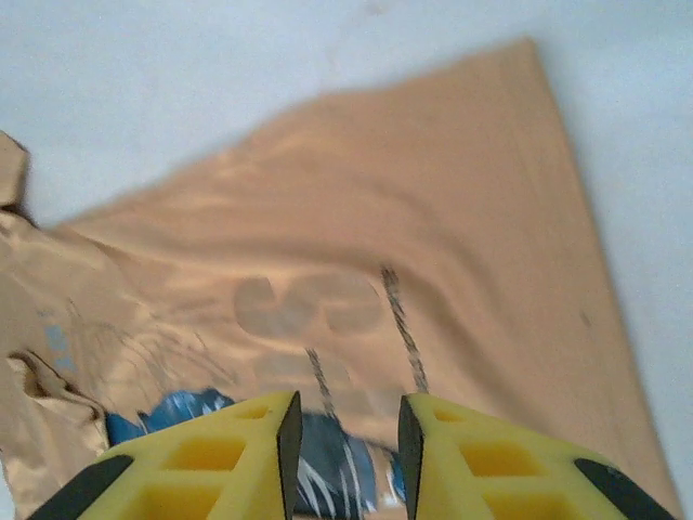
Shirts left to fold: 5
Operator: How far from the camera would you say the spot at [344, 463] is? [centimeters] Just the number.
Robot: 25
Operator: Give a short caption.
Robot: Gripper above a crumpled printed garment
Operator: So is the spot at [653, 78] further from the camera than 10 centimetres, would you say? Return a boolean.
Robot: true
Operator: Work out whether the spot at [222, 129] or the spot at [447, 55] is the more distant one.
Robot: spot at [222, 129]
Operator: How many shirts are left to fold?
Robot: 5 shirts
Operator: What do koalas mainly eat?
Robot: Eucalyptus leaves
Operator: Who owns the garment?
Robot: Can't tell from the photo.
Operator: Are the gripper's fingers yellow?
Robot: Yes, the gripper's fingers are yellow with dark tips.
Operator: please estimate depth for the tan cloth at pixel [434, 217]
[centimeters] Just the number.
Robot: 20
